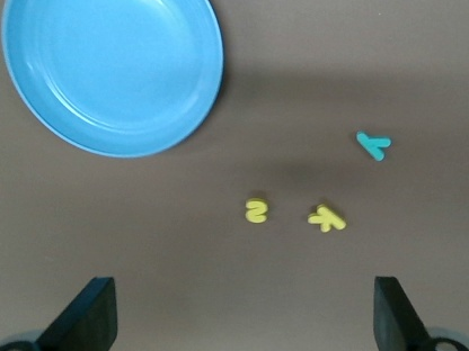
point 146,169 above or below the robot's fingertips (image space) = above
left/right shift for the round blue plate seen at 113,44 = 13.8 centimetres to the left
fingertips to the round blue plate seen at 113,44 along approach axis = 24.7 centimetres
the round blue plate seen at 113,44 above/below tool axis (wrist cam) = 11.2 centimetres up
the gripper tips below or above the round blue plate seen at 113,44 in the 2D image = below
